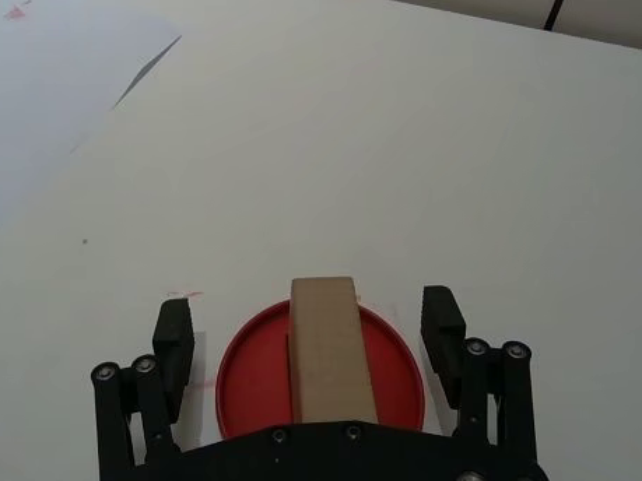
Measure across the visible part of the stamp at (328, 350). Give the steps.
Physical size ≈ 2.1 cm
Edges: (290, 353), (364, 348)
Size in pixels = sqrt((364 - 290)^2 + (353 - 348)^2) = 74 px
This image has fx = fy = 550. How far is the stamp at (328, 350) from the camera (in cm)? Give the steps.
Distance = focal length * physical size / size in pixels = 550 * 2.1 / 74 = 15.6 cm
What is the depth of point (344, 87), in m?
0.28
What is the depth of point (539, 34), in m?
0.32
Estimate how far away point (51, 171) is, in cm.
24.2
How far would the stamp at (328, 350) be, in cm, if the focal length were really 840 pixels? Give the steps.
Distance = focal length * physical size / size in pixels = 840 * 2.1 / 74 = 23.8 cm
